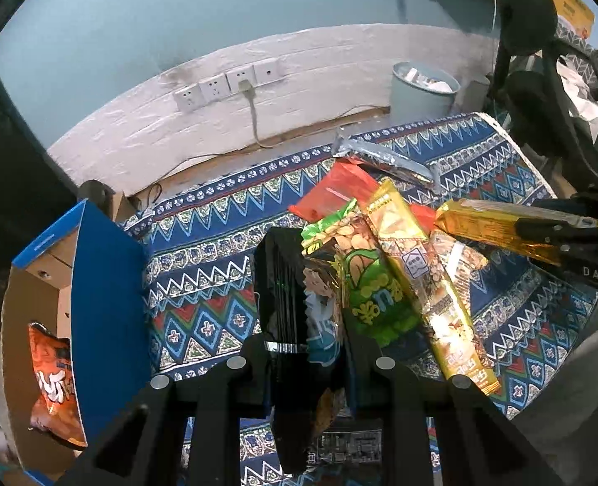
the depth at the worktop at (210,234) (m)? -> 0.285
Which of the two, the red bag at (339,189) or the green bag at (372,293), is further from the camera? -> red bag
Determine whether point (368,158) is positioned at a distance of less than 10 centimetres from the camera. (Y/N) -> N
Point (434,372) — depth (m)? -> 0.195
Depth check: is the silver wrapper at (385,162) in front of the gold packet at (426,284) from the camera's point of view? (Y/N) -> N
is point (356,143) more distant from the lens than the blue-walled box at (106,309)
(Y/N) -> Y
